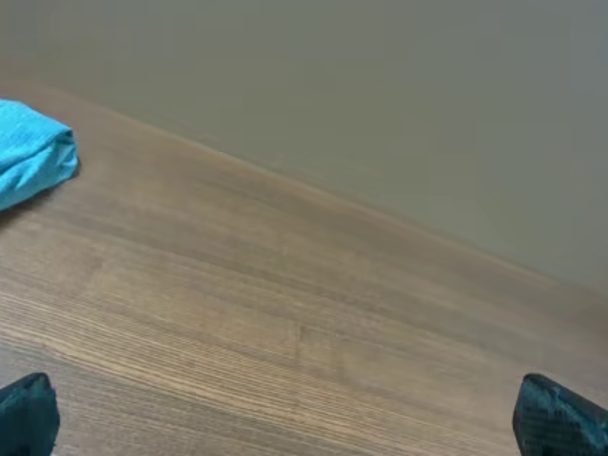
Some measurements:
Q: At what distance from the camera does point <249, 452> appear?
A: About 27.4 cm from the camera.
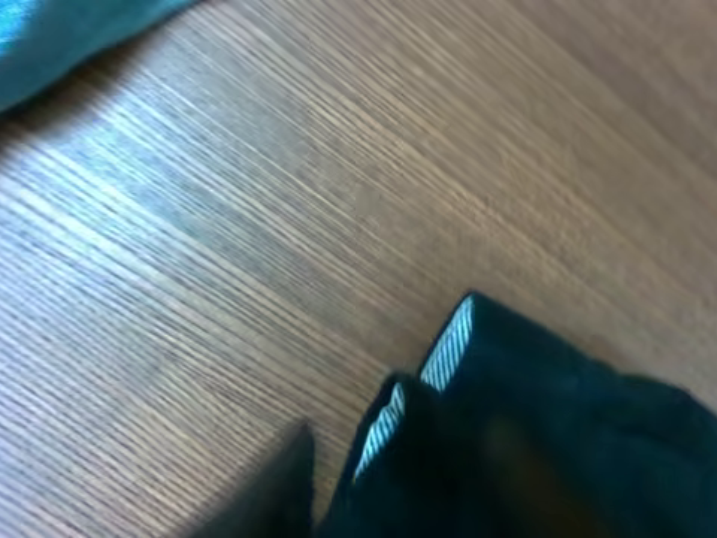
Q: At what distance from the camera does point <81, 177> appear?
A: About 15.4 cm from the camera.
